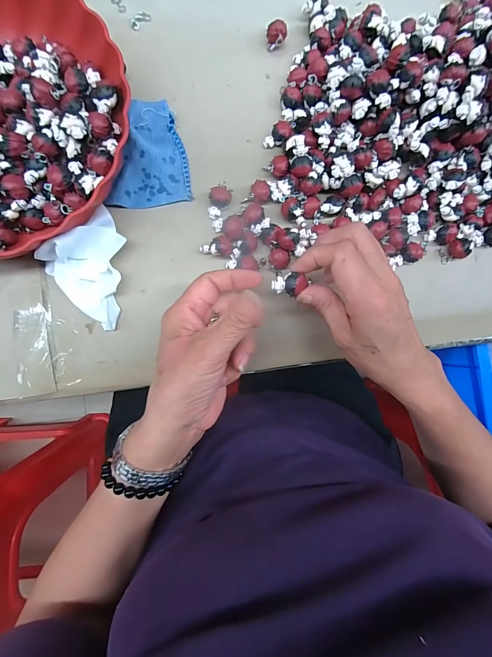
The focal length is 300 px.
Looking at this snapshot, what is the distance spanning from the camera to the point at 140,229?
284 mm

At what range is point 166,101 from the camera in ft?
0.96

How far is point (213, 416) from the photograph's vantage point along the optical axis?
0.24 metres

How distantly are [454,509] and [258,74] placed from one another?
0.43 metres

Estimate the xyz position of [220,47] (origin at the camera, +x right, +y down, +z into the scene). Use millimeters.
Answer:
(-26, -287, 309)

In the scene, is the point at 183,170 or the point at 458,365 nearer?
the point at 183,170

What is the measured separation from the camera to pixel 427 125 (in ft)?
0.93

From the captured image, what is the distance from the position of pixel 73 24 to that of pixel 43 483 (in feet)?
2.42

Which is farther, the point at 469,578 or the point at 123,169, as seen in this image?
the point at 123,169

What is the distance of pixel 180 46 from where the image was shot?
11.87 inches

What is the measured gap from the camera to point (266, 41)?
31.3 cm

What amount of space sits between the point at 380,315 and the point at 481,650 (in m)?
0.17

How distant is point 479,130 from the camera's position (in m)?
0.28

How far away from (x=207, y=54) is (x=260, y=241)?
20.0 centimetres

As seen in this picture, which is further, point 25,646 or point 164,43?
point 164,43

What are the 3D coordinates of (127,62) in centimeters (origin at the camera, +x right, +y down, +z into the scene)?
(-11.5, -25.9, 29.4)

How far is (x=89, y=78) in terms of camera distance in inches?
10.10

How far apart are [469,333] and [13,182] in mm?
451

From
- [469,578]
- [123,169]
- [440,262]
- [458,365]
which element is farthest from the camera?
[458,365]

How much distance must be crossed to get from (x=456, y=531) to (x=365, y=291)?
174 millimetres

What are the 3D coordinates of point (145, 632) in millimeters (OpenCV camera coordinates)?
(-58, 177, 175)

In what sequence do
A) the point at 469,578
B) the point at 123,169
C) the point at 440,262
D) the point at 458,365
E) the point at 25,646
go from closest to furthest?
the point at 469,578, the point at 25,646, the point at 123,169, the point at 440,262, the point at 458,365

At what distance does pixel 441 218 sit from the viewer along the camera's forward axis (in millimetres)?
310
